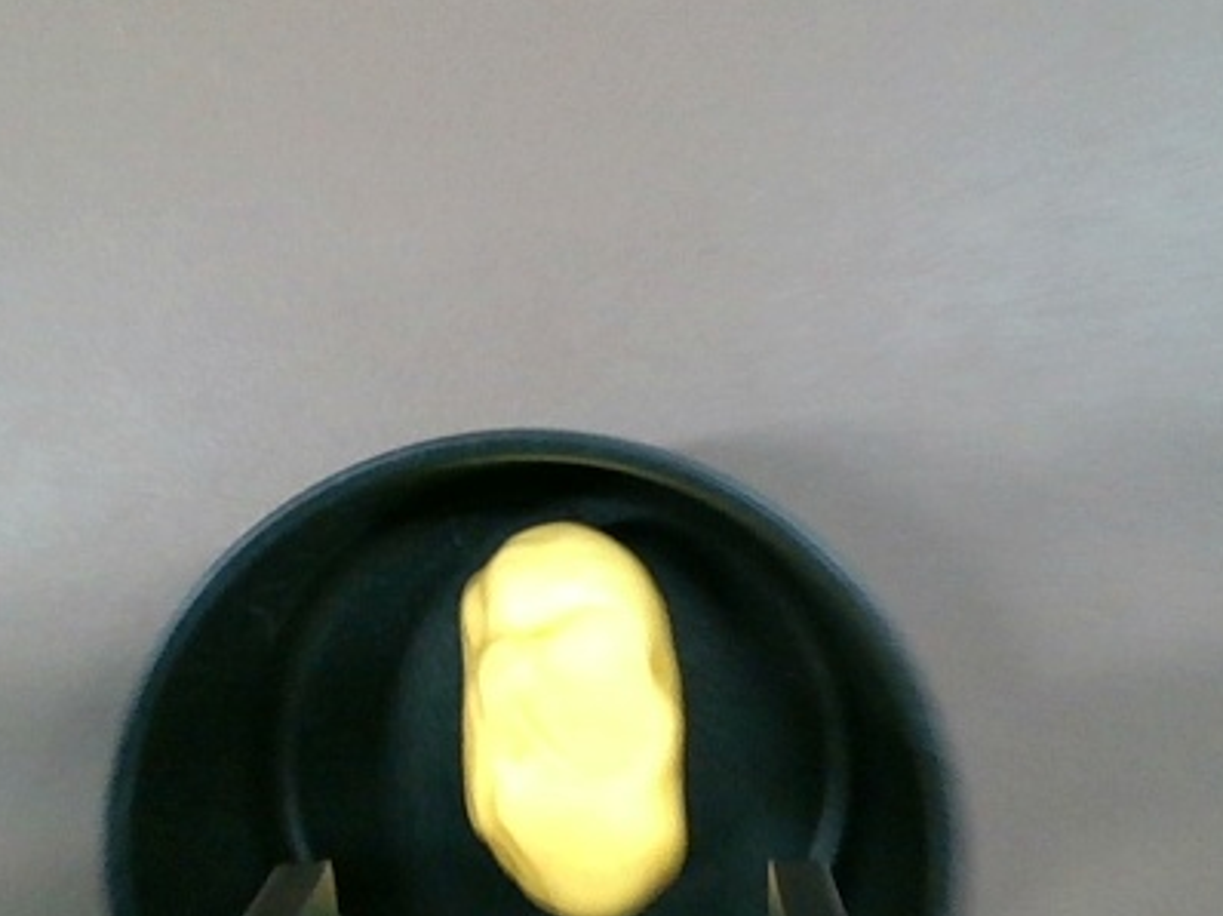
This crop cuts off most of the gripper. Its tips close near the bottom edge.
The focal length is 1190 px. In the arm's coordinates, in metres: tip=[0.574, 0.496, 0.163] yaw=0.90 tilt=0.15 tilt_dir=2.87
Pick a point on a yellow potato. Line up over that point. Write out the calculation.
Yellow potato: at (570, 640)
Where the gripper would land: (602, 752)
Error right in the picture ≈ -0.006 m
Error up in the picture ≈ 0.026 m
Picture right, in the arm's axes = (cos(yaw), sin(yaw)) = (cos(0.90), sin(0.90)) = (0.622, 0.783)
Picture up, in the arm's axes = (-sin(yaw), cos(yaw)) = (-0.783, 0.622)
Move = error right × picture right + error up × picture up = -0.006 × (0.622, 0.783) + 0.026 × (-0.783, 0.622) = (-0.024, 0.011) m
Target = tip + move = (0.574, 0.496) + (-0.024, 0.011) = (0.550, 0.507) m
Distance to move = √((-0.024)² + 0.011²) = 0.026 m
Lined up to begin with (within 0.02 m)? 0.026 ≥ 0.02, so no
